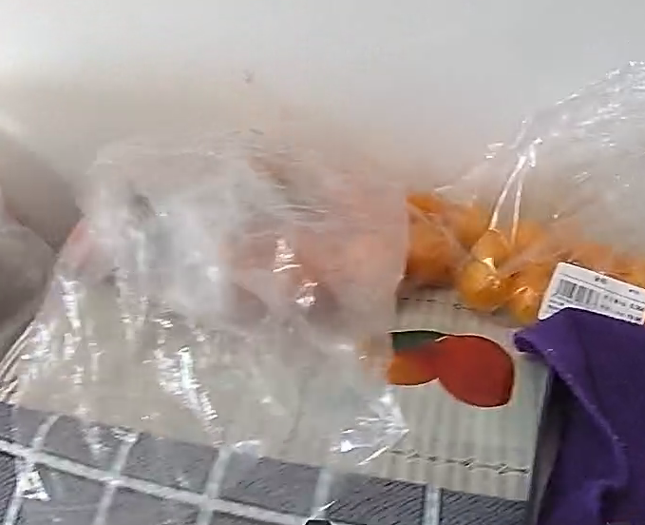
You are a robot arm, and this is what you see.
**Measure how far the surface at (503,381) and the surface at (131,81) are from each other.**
13.7 inches

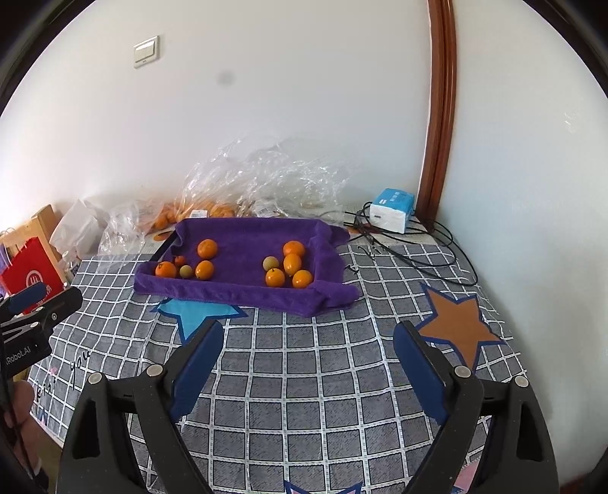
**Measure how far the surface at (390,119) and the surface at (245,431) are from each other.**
27.9 inches

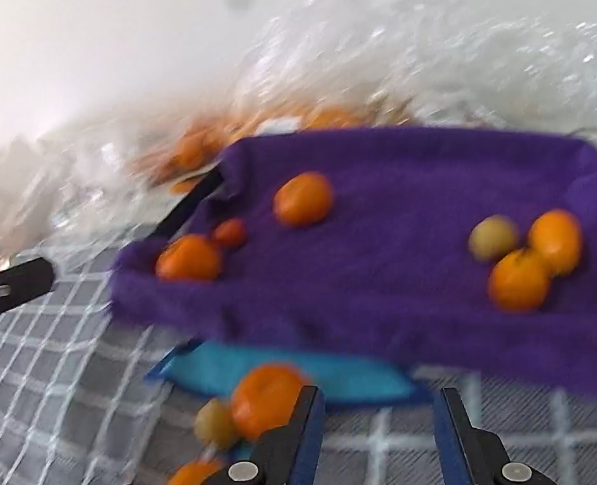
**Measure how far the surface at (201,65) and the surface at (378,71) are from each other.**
9.9 inches

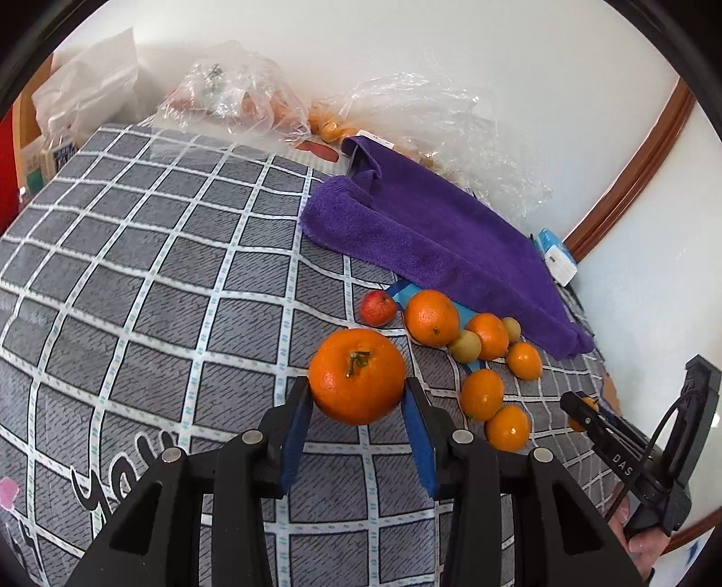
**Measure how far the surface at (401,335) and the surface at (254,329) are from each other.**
3.7 inches

